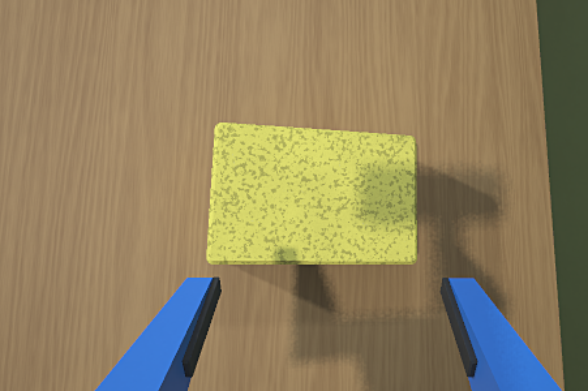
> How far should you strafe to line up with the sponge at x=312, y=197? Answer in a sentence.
The left/right gap between the gripper fingers and the sponge at x=312, y=197 measures 1.1 cm left.
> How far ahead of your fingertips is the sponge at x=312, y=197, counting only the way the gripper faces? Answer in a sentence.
The along-axis distance from the fingertips to the sponge at x=312, y=197 works out to 8.8 cm.
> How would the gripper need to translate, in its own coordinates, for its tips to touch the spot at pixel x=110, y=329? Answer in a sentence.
The arm brings its fingertips to the spot at pixel x=110, y=329 by translating the gripper 11.9 cm left, 8.7 cm down and 6.3 cm forward.
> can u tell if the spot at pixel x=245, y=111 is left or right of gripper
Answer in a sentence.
Horizontally, the spot at pixel x=245, y=111 is offset from the gripper to the left.
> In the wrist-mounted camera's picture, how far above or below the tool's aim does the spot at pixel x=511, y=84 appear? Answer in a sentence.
On the wrist cam picture, the spot at pixel x=511, y=84 is away from where the fingers aim, vertically, by 0.9 cm up.
